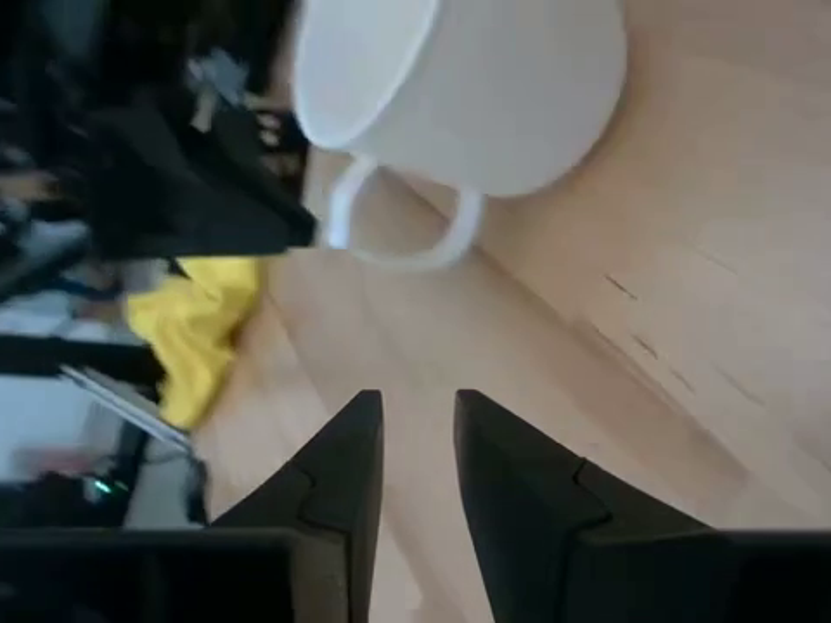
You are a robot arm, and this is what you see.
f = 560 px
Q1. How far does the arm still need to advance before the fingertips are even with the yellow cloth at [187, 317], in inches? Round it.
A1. 13 inches

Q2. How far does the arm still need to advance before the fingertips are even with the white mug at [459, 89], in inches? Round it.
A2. 3 inches

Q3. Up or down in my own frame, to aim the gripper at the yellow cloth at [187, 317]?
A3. down

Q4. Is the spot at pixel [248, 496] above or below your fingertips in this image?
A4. below

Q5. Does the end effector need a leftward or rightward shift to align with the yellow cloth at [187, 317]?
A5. left

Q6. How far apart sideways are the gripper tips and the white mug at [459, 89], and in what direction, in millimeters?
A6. 15 millimeters right

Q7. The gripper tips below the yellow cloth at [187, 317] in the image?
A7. yes

